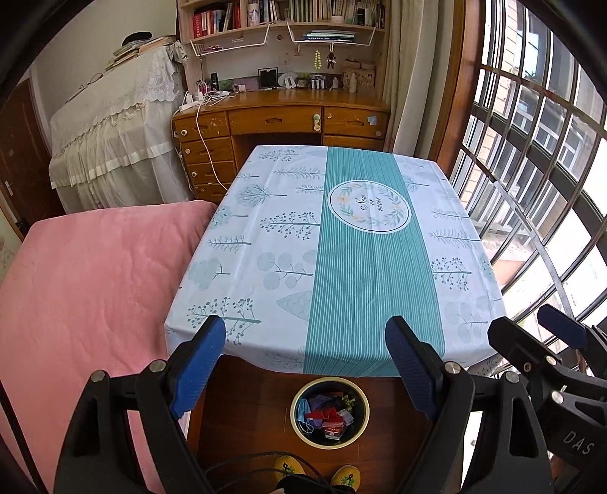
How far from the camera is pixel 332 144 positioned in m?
1.117

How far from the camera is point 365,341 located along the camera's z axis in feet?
1.070

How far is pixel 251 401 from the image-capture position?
2.660 feet

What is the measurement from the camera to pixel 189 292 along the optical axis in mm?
378

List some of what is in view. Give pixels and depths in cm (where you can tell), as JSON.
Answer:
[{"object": "wooden desk", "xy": [281, 122], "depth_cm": 103.7}, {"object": "round bin", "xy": [329, 441], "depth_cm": 56.9}, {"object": "pink bed", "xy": [95, 285]}]

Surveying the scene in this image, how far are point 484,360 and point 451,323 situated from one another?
187mm

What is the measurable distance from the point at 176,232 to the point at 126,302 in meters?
0.264

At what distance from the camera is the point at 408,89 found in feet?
2.364

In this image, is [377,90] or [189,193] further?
[189,193]

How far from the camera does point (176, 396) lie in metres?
0.062

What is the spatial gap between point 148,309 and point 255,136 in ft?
3.412

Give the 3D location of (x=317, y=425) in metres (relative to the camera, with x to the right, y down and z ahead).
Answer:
(0.051, 0.555, 0.626)

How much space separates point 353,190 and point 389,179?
0.131 meters

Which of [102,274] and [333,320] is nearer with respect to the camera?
[333,320]

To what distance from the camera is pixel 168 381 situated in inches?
2.59

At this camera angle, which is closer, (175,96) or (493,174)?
(493,174)

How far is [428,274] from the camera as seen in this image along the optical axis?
0.399m

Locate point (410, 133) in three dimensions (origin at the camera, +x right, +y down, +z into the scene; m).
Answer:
(0.511, -0.580, 0.906)
